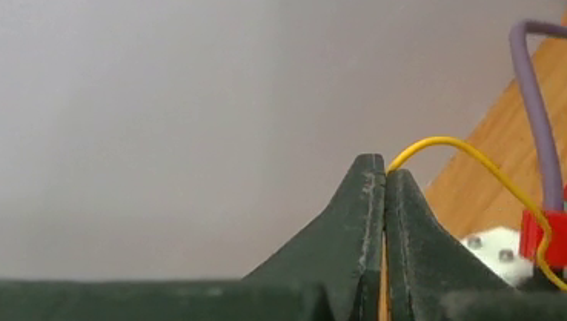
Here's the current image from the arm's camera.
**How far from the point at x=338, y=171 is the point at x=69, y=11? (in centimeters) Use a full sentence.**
Taking depth into account, the point at x=69, y=11 and the point at x=338, y=171 are 38.5 centimeters apart.

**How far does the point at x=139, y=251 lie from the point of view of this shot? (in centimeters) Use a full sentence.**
In this image, the depth of the point at x=139, y=251 is roughly 79.1 centimeters.

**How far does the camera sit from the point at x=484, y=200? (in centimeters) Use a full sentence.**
From where the picture was taken, the point at x=484, y=200 is about 87.9 centimeters away.

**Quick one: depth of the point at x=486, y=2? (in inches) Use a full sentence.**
The point at x=486, y=2 appears at a camera distance of 37.1 inches.

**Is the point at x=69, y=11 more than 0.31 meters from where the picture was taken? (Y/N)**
Y

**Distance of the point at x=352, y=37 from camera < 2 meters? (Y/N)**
Y

